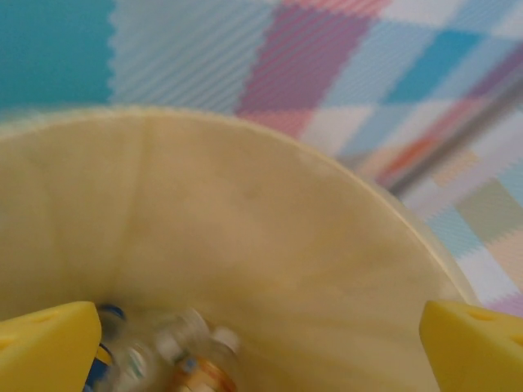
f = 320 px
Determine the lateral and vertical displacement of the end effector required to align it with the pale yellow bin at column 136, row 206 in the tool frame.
Left by 7.6 cm and down by 2.2 cm.
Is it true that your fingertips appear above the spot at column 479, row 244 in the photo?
No.
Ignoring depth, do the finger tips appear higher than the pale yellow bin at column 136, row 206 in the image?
No.
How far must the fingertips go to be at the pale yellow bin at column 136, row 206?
13.7 cm.
